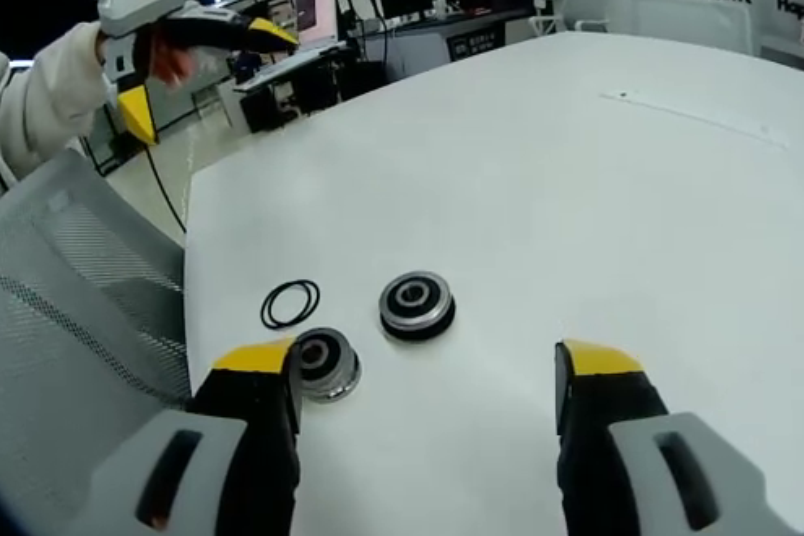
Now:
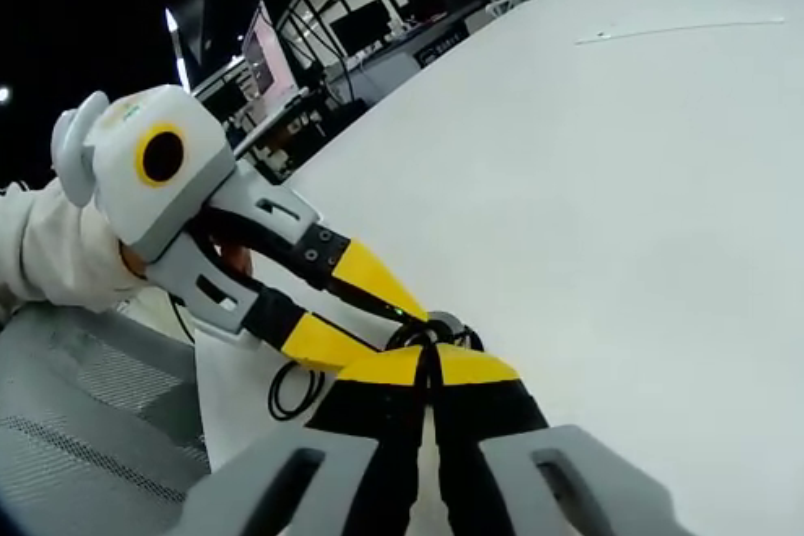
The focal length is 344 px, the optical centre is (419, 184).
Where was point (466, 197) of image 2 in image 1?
[466, 191]
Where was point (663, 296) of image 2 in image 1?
[590, 311]
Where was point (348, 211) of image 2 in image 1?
[358, 169]
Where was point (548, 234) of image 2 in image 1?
[521, 241]
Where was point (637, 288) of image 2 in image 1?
[573, 300]
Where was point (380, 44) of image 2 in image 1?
[418, 17]
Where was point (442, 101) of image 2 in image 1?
[465, 100]
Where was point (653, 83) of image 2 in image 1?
[646, 155]
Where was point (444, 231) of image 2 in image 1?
[441, 212]
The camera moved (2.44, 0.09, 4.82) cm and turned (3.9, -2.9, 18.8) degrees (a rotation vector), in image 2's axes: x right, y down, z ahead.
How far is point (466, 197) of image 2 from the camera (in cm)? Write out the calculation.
Match in image 1: (466, 191)
Lens distortion: small
Without the rotation = (466, 191) rotated by (-3.9, 2.9, -18.8) degrees = (487, 196)
Disparity in x = 487 - 466 = 21 px
Pixels from centre = 487 - 419 = 68 px
Depth = (focal length * move right - pixels from centre * move ahead) / disparity = (344 * 2.44 - 68 * 4.82) / 21 = (839.36 - 327.76) / 21 = 511.6 / 21 = 24.4 cm
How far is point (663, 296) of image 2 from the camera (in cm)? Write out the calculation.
Match in image 1: (590, 311)
Lens distortion: too large to triangulate
Estimated depth: about 10.6 cm
